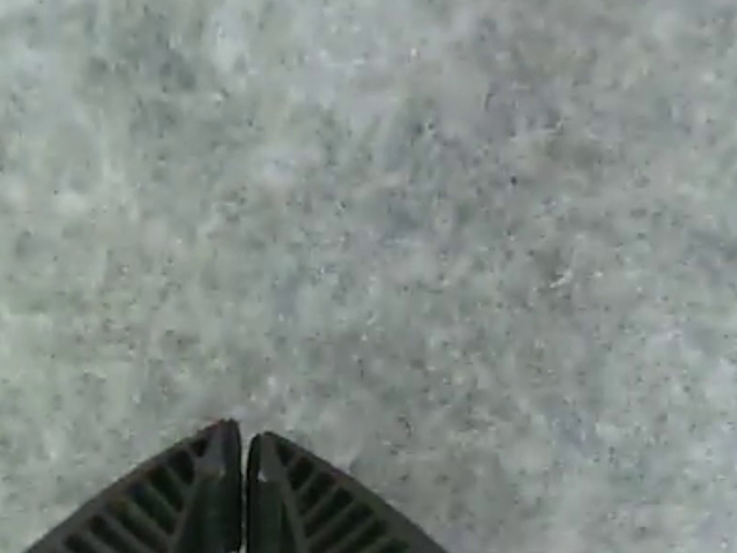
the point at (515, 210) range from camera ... 144 mm
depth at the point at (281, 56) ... 138 mm
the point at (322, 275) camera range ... 135 mm
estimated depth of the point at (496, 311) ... 141 mm
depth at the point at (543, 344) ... 142 mm
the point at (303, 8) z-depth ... 140 mm
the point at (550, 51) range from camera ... 149 mm
